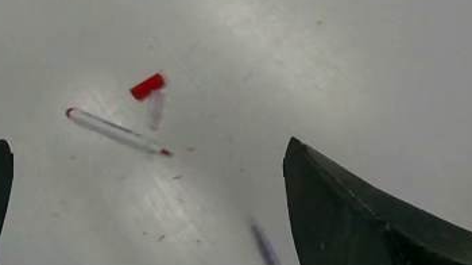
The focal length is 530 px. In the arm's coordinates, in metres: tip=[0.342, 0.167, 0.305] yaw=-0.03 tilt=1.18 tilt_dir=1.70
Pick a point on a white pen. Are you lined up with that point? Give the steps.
White pen: pixel (82, 118)
Spot straight below the gripper: (304, 207)
Offset right in the image ≈ -0.198 m
Offset up in the image ≈ 0.086 m
Image right, in the arm's axes = (cos(yaw), sin(yaw)) = (cos(-0.03), sin(-0.03)) = (1.000, -0.030)
Image up, in the arm's axes = (-sin(yaw), cos(yaw)) = (0.030, 1.000)
Move = offset right * image right + offset up * image up = -0.198 * (1.000, -0.030) + 0.086 * (0.030, 1.000) = (-0.195, 0.092) m
Target = tip + move = (0.342, 0.167) + (-0.195, 0.092) = (0.147, 0.259) m
Length of the move = sqrt((-0.195)^2 + 0.092^2) = 0.216 m
Lined up (within 0.02 m)? 0.216 >= 0.02, so no
